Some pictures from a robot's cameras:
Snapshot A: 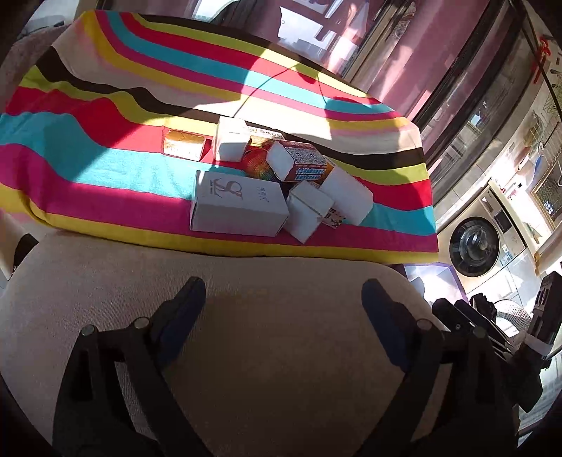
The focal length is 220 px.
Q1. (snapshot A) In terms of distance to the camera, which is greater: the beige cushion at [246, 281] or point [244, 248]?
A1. My answer is point [244, 248].

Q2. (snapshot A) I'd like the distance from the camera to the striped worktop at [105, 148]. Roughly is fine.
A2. Close to 18 cm.

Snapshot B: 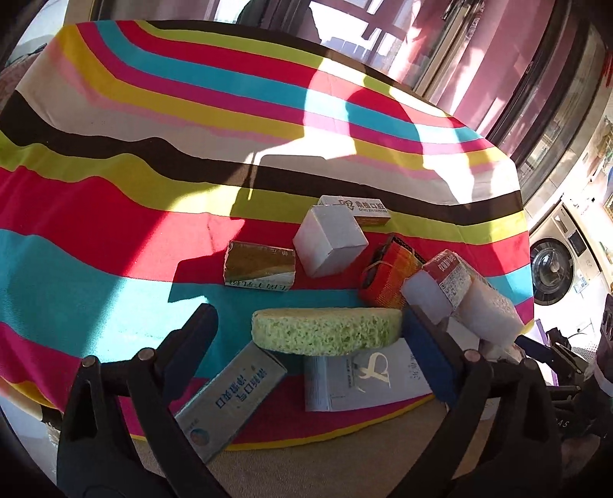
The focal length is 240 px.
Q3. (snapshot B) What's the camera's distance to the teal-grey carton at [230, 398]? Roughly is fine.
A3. It's 8 cm away.

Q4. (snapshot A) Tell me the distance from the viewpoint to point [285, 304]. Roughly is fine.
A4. Approximately 15 cm.

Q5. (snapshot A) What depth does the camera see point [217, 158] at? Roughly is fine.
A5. Close to 25 cm.

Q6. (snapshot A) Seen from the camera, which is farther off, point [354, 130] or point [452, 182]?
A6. Point [452, 182] sits farther back.

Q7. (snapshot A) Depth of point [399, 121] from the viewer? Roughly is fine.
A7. Looks like 50 cm.

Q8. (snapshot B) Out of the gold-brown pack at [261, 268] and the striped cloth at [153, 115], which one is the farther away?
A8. The striped cloth is farther.

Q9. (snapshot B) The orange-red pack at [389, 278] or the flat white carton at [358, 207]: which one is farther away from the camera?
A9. I think the flat white carton.

